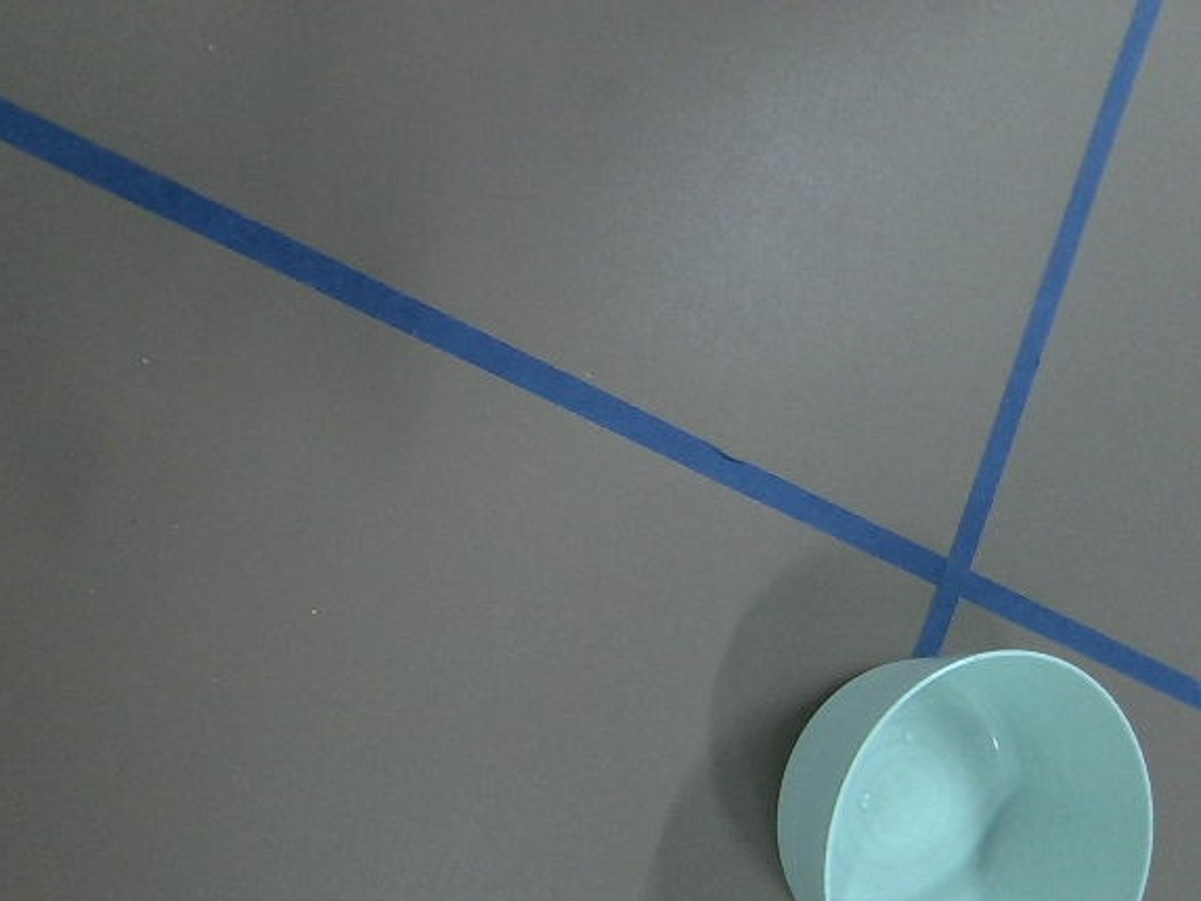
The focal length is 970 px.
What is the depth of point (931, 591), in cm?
33.2
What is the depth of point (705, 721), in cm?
31.0
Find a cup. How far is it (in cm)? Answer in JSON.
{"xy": [965, 811], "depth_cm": 33.1}
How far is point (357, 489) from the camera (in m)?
0.278
